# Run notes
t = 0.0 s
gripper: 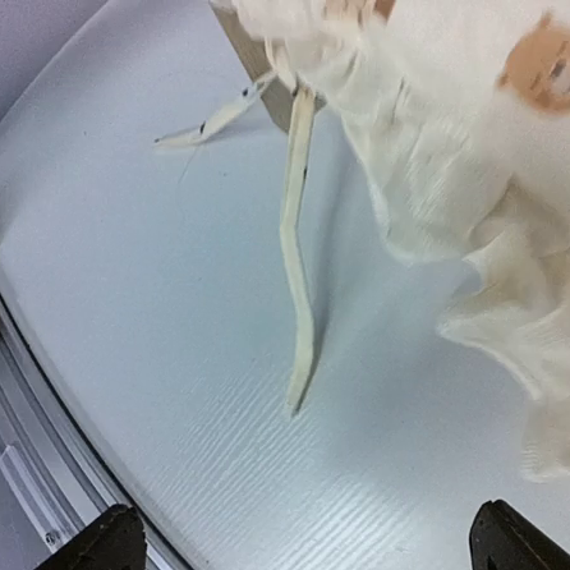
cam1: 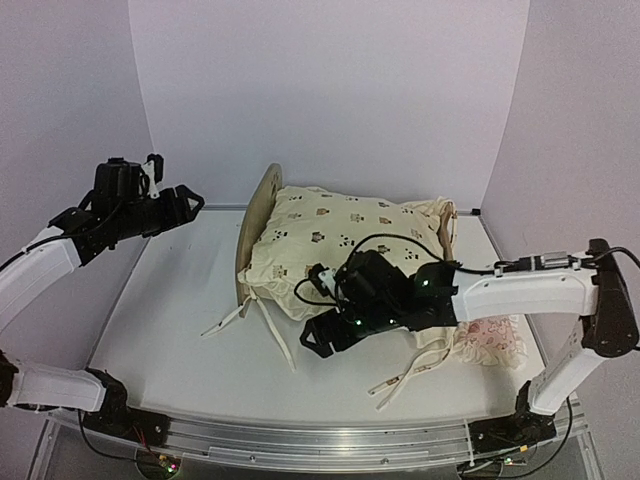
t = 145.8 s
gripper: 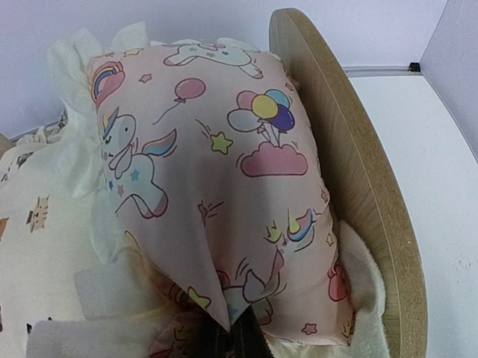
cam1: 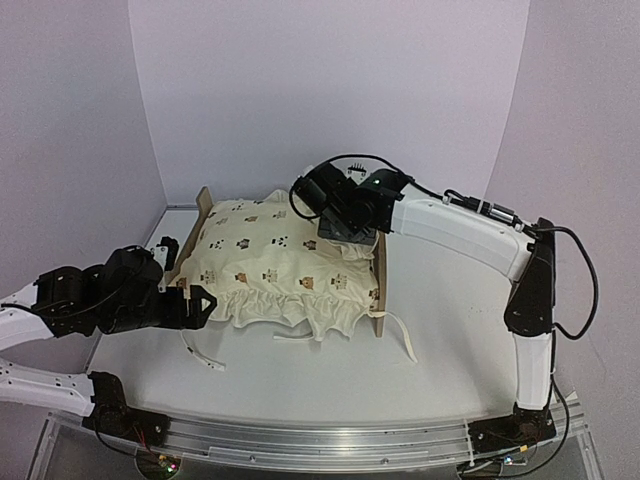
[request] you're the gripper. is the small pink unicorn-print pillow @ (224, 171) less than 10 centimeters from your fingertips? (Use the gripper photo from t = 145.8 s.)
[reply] Yes
